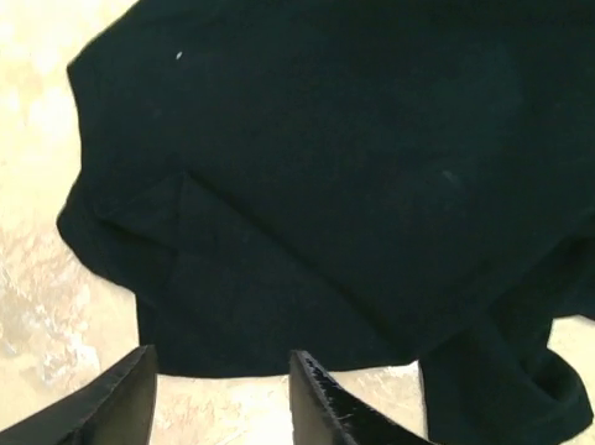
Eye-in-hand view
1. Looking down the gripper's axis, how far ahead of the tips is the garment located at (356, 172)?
15.0 cm.
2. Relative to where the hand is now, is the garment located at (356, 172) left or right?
Right.
